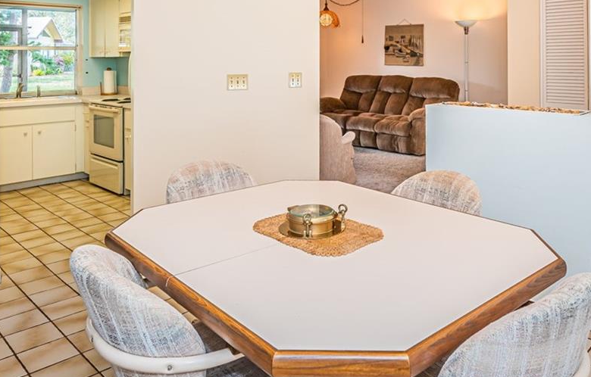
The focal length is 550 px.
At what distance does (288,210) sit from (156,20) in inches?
83.1

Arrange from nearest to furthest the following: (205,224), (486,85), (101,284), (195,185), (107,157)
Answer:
(101,284) < (205,224) < (195,185) < (107,157) < (486,85)

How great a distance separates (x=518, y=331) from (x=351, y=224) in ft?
3.12

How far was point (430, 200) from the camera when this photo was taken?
2330 mm

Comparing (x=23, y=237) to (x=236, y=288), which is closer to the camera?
(x=236, y=288)

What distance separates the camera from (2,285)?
3436 millimetres

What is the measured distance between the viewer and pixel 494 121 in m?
2.88

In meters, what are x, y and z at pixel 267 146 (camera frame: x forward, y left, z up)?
(4.10, 0.19, 0.33)

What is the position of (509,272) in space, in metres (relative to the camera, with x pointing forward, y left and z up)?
(1.51, -0.60, -0.23)

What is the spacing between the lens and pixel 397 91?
763 centimetres

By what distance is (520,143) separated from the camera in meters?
2.78

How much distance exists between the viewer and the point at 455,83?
6.98m

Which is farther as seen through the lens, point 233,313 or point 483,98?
point 483,98

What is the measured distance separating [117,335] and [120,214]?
3.55 meters

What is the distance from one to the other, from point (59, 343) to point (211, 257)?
1.41 metres

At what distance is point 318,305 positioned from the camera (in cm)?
136

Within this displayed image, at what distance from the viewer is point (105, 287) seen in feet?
4.31

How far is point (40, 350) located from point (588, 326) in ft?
7.71

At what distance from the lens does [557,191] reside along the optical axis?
265 cm

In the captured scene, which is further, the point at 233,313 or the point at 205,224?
the point at 205,224

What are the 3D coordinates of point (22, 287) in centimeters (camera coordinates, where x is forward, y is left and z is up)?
(339, 154, -54)

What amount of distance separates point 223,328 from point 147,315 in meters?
0.17

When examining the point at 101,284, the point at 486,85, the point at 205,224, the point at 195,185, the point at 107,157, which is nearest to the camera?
the point at 101,284
